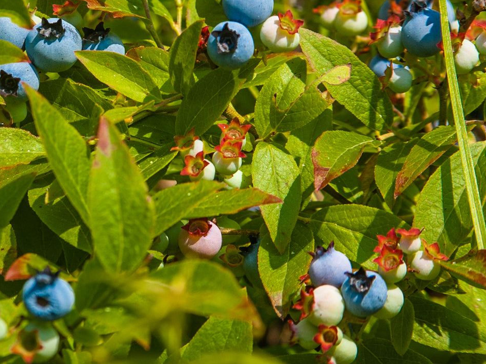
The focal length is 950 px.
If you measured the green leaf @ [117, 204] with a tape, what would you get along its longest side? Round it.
0.02 m
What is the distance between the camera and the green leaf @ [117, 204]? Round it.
0.13 m
